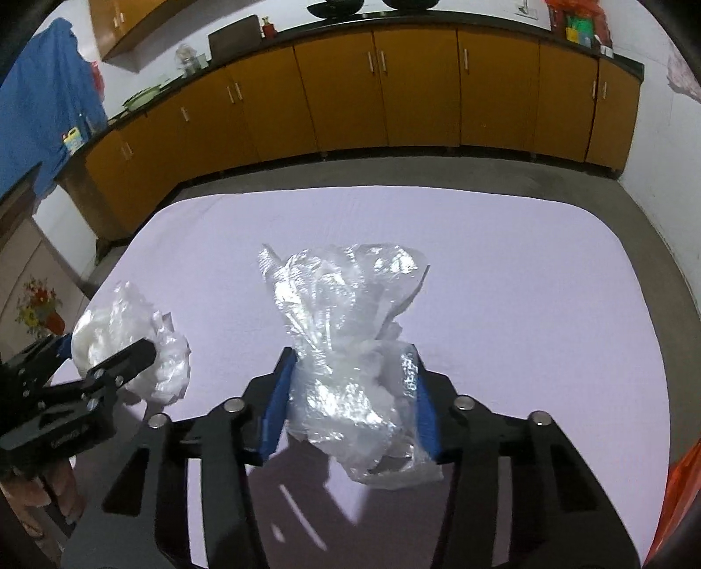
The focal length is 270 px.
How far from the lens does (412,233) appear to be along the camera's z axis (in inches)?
7.40

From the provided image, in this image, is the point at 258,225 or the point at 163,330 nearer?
the point at 163,330

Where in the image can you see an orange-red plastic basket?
[684, 494]

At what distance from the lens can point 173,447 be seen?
0.06 metres

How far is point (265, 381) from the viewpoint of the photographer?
0.09m

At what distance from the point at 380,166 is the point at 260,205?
1.16 m

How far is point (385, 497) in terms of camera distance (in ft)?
0.29

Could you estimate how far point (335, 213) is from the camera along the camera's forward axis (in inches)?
8.61

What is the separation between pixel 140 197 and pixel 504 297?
1930mm

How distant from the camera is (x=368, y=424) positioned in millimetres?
86

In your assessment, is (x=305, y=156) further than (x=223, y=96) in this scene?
Yes

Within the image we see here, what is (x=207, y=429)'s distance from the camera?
63 millimetres

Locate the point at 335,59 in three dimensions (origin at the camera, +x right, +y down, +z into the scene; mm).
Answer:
(-69, -1032, 919)

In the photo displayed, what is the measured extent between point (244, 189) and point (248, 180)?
10.3cm

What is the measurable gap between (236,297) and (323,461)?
0.12 meters

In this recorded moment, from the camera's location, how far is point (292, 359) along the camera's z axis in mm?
108

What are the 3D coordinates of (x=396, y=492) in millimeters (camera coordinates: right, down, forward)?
(20, 91, 91)

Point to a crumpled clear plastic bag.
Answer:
[346, 342]

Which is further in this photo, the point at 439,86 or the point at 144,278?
the point at 439,86
